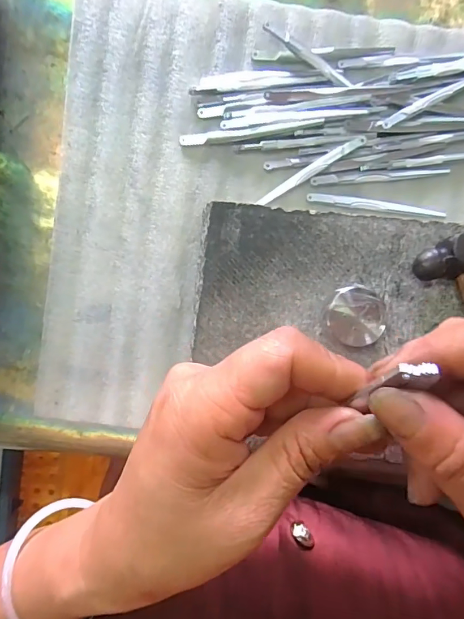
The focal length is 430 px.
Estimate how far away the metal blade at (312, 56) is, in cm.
30.9
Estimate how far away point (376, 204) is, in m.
0.311
